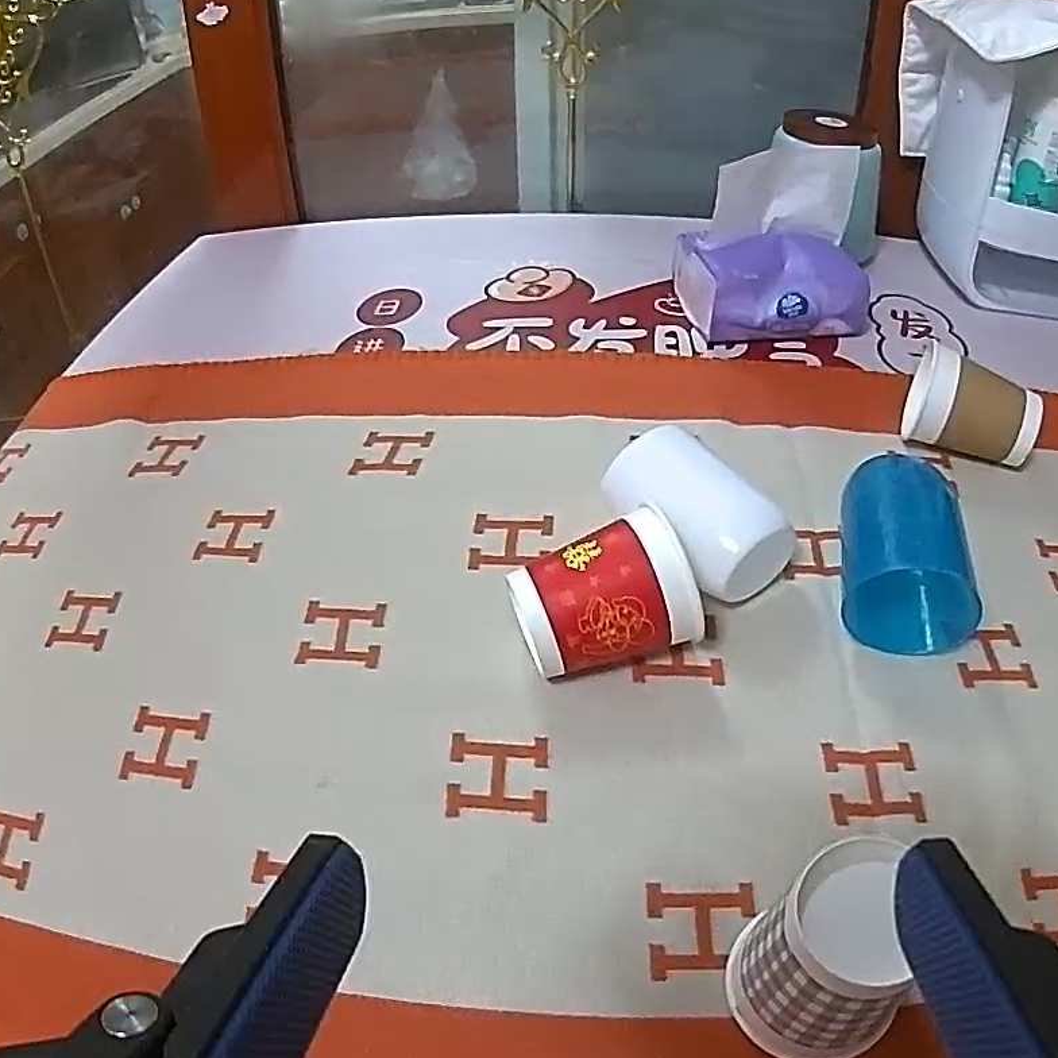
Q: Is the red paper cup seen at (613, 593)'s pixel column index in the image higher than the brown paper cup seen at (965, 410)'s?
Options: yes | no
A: no
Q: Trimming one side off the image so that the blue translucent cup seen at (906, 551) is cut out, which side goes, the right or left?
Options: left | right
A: right
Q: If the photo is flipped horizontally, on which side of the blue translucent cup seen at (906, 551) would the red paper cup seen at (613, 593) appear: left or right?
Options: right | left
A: right
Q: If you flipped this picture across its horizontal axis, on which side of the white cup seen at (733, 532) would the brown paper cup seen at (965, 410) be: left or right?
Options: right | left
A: right
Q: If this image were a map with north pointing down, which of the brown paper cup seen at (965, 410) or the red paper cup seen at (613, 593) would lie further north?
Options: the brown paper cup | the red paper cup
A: the red paper cup
